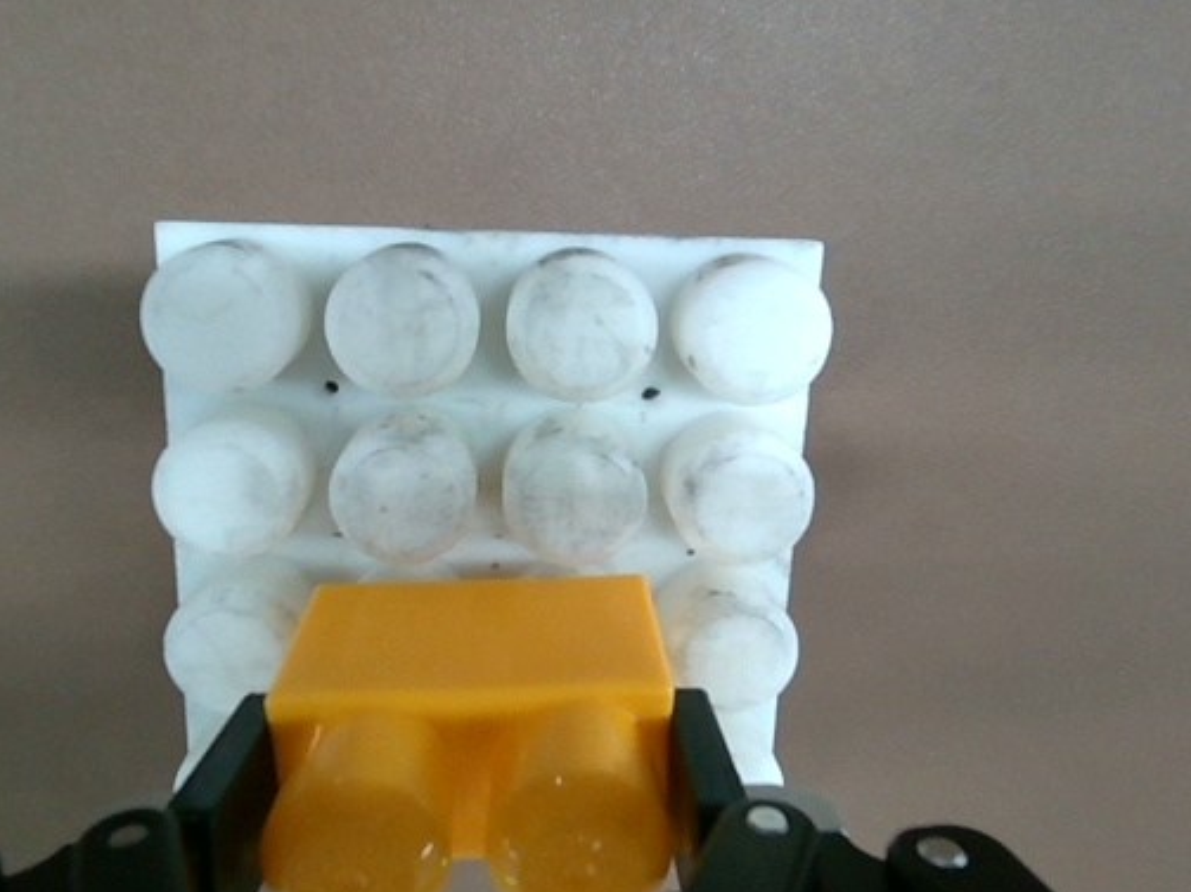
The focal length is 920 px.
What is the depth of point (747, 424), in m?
0.175
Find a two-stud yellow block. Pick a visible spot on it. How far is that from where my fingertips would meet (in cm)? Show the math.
Where the fingertips would meet: at (477, 730), depth ≈ 16.4 cm
Two-stud yellow block: at (484, 718), depth ≈ 13.8 cm
Forward = object depth - fingertip depth = 13.8 - 16.4 = -2.6 cm
Right of the fingertips ≈ 0.3 cm
Down from the fingertips ≈ -1.2 cm
Total distance = √(forward² + right² + down²) = √((-2.6)² + 0.3² + (-1.2)²) = 2.9 cm
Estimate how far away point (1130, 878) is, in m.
0.221
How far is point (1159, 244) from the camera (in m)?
0.186
